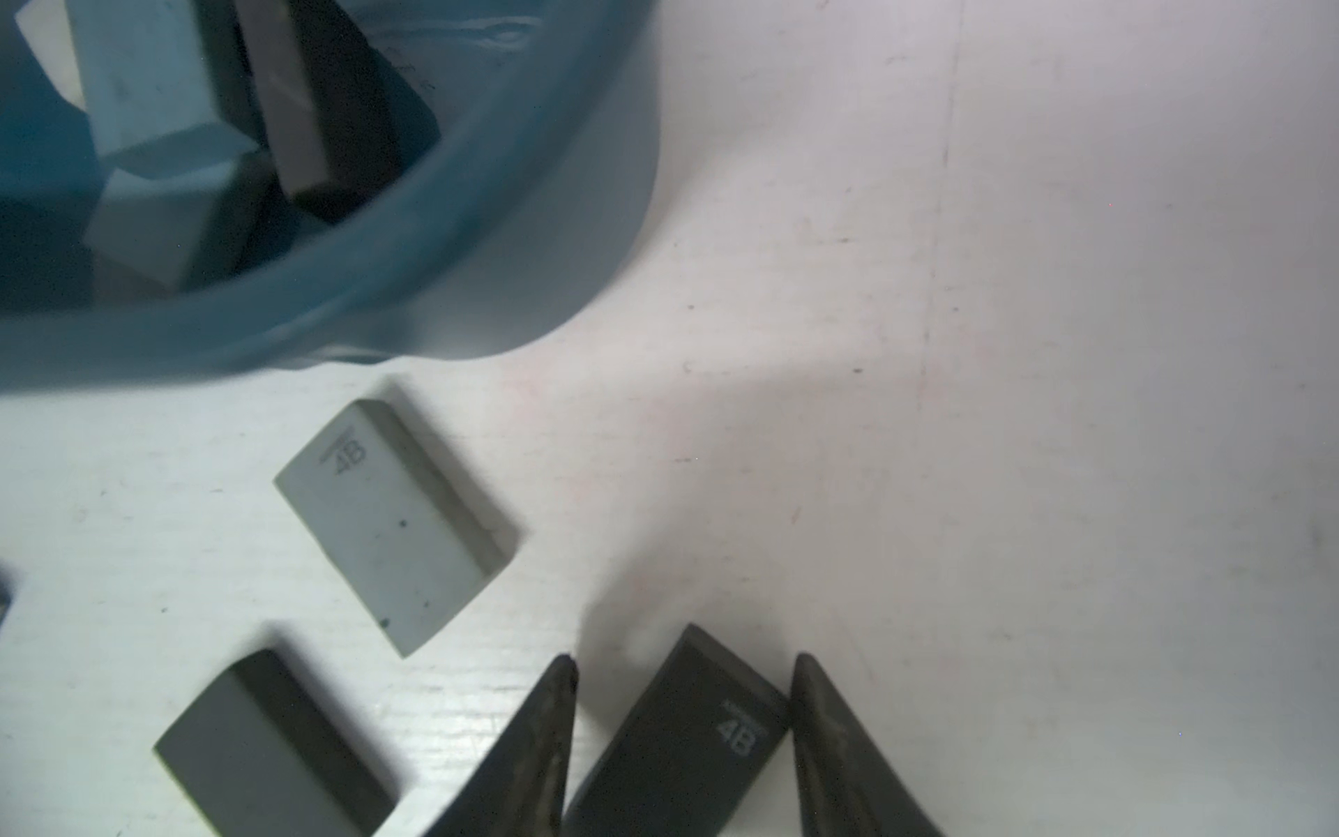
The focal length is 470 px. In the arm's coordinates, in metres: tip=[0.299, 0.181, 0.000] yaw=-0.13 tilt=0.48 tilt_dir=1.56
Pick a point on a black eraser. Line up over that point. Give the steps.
Black eraser: pixel (699, 734)
Where the gripper would land: (676, 683)
Offset right in the picture ≈ 0.004 m
Offset up in the picture ≈ -0.002 m
Picture right, in the arm's axes = (cos(yaw), sin(yaw)) = (cos(-0.13), sin(-0.13)) = (0.992, -0.130)
Picture up, in the arm's axes = (-sin(yaw), cos(yaw)) = (0.130, 0.992)
Move = offset right * picture right + offset up * picture up = 0.004 * (0.992, -0.130) + (-0.002) * (0.130, 0.992) = (0.004, -0.003) m
Goal = tip + move = (0.299, 0.181) + (0.004, -0.003) = (0.303, 0.178) m
Length of the move = sqrt(0.004^2 + (-0.003)^2) = 0.005 m
Already lined up (within 0.02 m)? 0.005 < 0.02, so yes
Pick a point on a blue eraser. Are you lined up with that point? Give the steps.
Blue eraser: pixel (174, 120)
Where the gripper would land: (676, 683)
Offset right in the picture ≈ -0.086 m
Offset up in the picture ≈ 0.096 m
Picture right, in the arm's axes = (cos(yaw), sin(yaw)) = (cos(-0.13), sin(-0.13)) = (0.992, -0.130)
Picture up, in the arm's axes = (-sin(yaw), cos(yaw)) = (0.130, 0.992)
Move = offset right * picture right + offset up * picture up = -0.086 * (0.992, -0.130) + 0.096 * (0.130, 0.992) = (-0.073, 0.106) m
Goal = tip + move = (0.299, 0.181) + (-0.073, 0.106) = (0.226, 0.287) m
Length of the move = sqrt((-0.073)^2 + 0.106^2) = 0.129 m
Lined up (within 0.02 m)? 0.129 >= 0.02, so no
